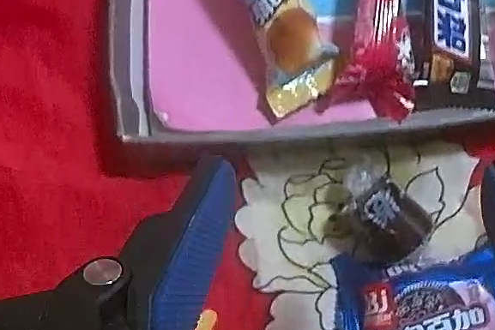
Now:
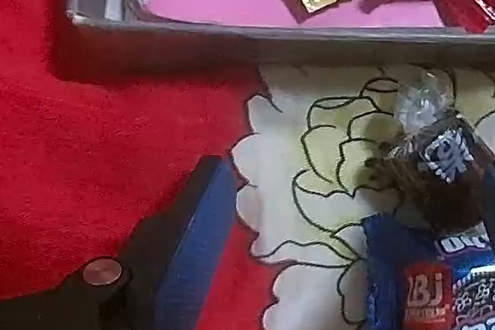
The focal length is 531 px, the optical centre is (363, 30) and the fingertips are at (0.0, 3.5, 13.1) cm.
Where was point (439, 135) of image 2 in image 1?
[373, 195]
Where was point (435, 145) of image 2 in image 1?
[371, 202]
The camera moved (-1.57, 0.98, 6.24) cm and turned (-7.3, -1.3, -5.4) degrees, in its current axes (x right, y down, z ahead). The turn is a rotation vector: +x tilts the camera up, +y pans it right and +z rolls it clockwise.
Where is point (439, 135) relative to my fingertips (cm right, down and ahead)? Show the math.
In image 1: (373, 195)
Lens distortion: small
Corrected for the turn = (373, 195) rotated by (7.3, 1.3, 5.4) degrees = (373, 124)
Disparity in x = 373 - 439 = -66 px
Pixels from centre = 373 - 363 = 10 px
Depth = (focal length · move right - pixels from centre · move ahead) / disparity = (531 · (-1.57) - 10 · 6.24) / (-66) = (-833.67 - 62.4) / (-66) = -896.07 / (-66) = 13.6 cm
Right of the camera = (x - centre x) · depth / focal length = (439 - 363) · 13.6 / 531 = 1.9 cm
Down from the camera = (y - centre y) · depth / focal length = (135 - 30) · 13.6 / 531 = 2.7 cm
From the fingertips = (right, down, depth) - fingertips = (1.9, 2.7, 13.6) - (0.0, 3.5, 13.1) = (1.9, -0.8, 0.5) cm
Between the fingers? maybe
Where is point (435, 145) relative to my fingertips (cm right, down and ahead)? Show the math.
In image 1: (371, 202)
Lens distortion: small
Corrected for the turn = (371, 202) rotated by (7.3, 1.3, 5.4) degrees = (370, 131)
Disparity in x = 370 - 435 = -65 px
Pixels from centre = 370 - 363 = 7 px
Depth = (focal length · move right - pixels from centre · move ahead) / disparity = (531 · (-1.57) - 7 · 6.24) / (-65) = (-833.67 - 43.68) / (-65) = -877.35 / (-65) = 13.5 cm
Right of the camera = (x - centre x) · depth / focal length = (435 - 363) · 13.5 / 531 = 1.8 cm
Down from the camera = (y - centre y) · depth / focal length = (145 - 30) · 13.5 / 531 = 2.9 cm
From the fingertips = (right, down, depth) - fingertips = (1.8, 2.9, 13.5) - (0.0, 3.5, 13.1) = (1.8, -0.6, 0.4) cm
Between the fingers? maybe
